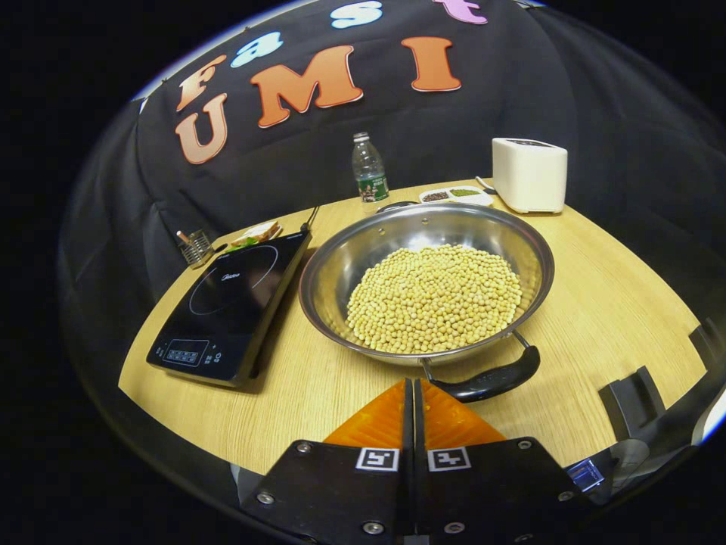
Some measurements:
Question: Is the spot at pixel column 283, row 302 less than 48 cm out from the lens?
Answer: yes

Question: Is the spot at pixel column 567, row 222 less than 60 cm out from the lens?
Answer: yes

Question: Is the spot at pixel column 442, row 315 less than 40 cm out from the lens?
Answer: yes

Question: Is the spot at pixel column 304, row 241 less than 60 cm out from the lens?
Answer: yes

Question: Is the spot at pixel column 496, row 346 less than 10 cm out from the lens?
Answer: no

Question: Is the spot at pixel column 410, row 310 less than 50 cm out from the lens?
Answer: yes

